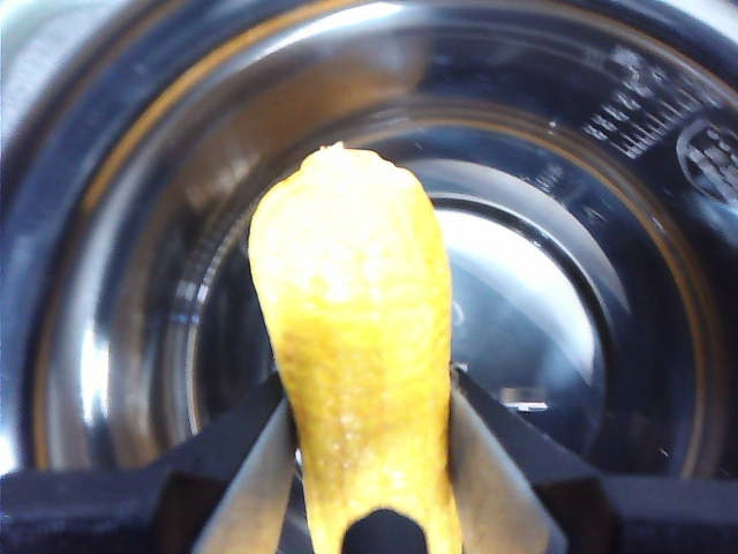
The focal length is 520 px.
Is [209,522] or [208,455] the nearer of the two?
[209,522]

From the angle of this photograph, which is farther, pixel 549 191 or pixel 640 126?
pixel 549 191

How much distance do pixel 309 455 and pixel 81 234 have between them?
0.085 metres

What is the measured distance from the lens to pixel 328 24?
5.50 inches

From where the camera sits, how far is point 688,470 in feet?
0.592

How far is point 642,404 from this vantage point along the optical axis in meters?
0.195

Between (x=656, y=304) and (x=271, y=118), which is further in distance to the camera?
(x=656, y=304)

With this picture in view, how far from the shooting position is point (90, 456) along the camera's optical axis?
0.143 meters

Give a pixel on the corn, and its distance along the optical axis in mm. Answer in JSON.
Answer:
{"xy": [352, 382], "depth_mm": 98}

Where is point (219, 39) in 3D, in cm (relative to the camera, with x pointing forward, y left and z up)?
(13.1, 4.0, 5.9)

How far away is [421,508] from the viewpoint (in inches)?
4.10

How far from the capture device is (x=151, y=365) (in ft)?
0.536

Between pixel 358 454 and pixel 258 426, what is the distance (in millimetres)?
21

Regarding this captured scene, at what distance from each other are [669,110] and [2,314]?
18.0cm

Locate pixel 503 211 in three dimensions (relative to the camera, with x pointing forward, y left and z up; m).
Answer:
(0.215, -0.052, 0.026)

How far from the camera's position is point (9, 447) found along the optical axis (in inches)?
4.82

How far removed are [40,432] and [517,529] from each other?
11.8 cm

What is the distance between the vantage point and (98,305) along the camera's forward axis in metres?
0.145
